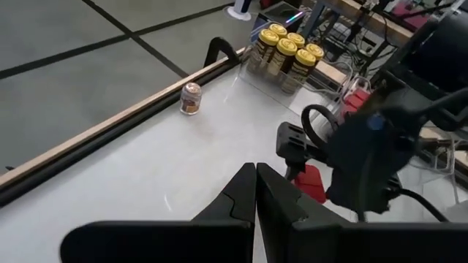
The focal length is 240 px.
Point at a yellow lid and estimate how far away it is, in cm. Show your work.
Location: (268, 36)
Endpoints: (260, 33), (277, 41)
Apparent span = sqrt((277 - 260)^2 + (41 - 33)^2) = 19 px
Physical span ≈ 4.6 cm
Depth = focal length * physical span / apparent span = 240 * 4.6 / 19 = 58.1 cm
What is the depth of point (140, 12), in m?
2.289
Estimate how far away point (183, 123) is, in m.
0.475
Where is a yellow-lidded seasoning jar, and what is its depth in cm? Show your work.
Location: (304, 58)
Endpoints: (288, 93), (309, 51)
Apparent span = sqrt((309 - 288)^2 + (93 - 51)^2) = 47 px
Physical span ≈ 11.1 cm
Depth = focal length * physical span / apparent span = 240 * 11.1 / 47 = 56.7 cm
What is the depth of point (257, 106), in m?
0.569
